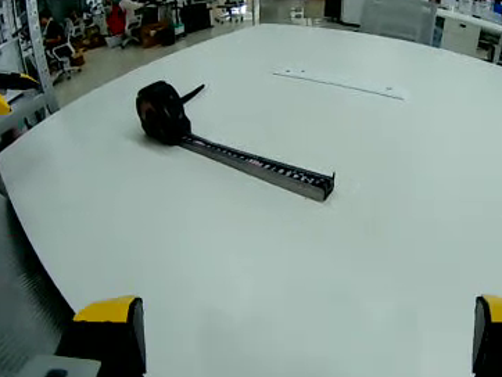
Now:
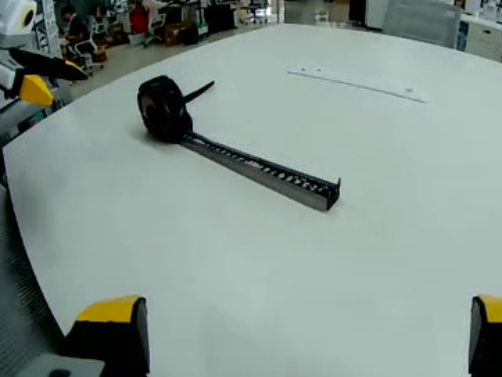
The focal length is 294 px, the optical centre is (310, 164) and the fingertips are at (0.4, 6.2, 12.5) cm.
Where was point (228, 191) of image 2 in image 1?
[226, 188]
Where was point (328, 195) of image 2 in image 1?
[324, 187]
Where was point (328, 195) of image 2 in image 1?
[324, 187]
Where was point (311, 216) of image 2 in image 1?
[309, 207]
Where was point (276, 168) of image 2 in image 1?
[276, 165]
